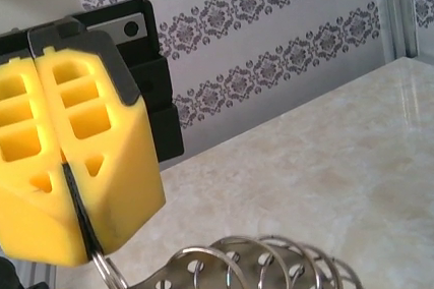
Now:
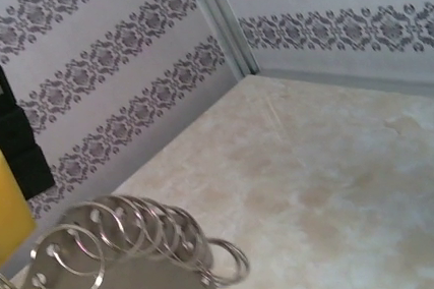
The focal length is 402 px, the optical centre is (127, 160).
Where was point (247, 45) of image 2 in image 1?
[414, 22]
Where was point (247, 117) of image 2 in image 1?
[391, 104]
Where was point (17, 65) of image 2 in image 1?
out of view
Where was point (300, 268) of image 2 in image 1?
[424, 285]
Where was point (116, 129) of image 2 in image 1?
[236, 82]
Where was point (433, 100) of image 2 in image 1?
out of view
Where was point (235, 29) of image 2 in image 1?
out of view
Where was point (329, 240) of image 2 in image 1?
out of view
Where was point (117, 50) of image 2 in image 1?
out of view
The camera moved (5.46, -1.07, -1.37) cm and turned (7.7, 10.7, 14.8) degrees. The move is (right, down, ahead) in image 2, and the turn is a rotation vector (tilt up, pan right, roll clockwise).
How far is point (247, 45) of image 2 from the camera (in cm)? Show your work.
In image 1: (414, 22)
Lens distortion: too large to triangulate
Depth by eye: about 83.1 cm
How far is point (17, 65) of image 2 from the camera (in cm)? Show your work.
In image 1: out of view, so can't triangulate
Depth by eye: about 70.2 cm
